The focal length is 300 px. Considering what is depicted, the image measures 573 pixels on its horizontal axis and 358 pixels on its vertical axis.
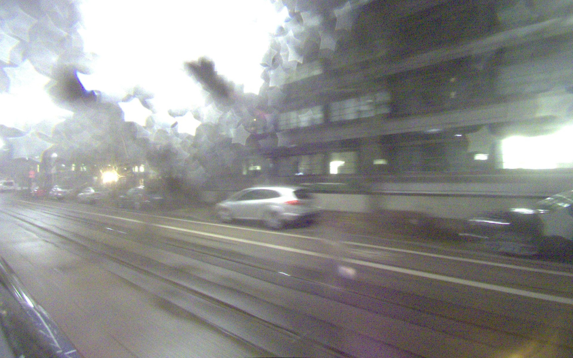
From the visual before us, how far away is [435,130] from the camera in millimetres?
19709

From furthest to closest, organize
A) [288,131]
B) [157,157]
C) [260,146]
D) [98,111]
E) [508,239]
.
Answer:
[157,157] → [260,146] → [288,131] → [98,111] → [508,239]

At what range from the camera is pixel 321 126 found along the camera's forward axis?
959 inches

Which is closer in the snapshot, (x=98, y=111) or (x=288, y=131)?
(x=98, y=111)

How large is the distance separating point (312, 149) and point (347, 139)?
11.4 ft

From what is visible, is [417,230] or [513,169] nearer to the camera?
[417,230]

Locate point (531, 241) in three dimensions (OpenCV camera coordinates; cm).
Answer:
(508, 126, 606)

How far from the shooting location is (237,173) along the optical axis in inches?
1311

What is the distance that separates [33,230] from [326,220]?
10303 millimetres

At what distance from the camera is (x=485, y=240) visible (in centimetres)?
773

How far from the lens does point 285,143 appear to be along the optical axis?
27895mm

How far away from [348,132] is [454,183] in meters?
8.41

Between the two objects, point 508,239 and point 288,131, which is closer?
point 508,239

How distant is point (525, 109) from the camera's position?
16613 millimetres

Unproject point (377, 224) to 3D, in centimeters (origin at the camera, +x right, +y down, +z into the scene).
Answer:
(275, 132, 861)

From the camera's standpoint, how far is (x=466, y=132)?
1858cm

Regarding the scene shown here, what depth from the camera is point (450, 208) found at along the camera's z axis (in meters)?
11.2

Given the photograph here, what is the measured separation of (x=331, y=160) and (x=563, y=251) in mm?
17770

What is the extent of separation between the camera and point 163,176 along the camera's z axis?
44579 millimetres

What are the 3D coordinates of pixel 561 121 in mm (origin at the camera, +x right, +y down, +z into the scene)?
(14813, -2907, 15773)

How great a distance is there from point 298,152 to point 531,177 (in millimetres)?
15457

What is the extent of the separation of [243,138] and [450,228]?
2457 centimetres

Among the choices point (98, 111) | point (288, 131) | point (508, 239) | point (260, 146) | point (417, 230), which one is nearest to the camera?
point (508, 239)
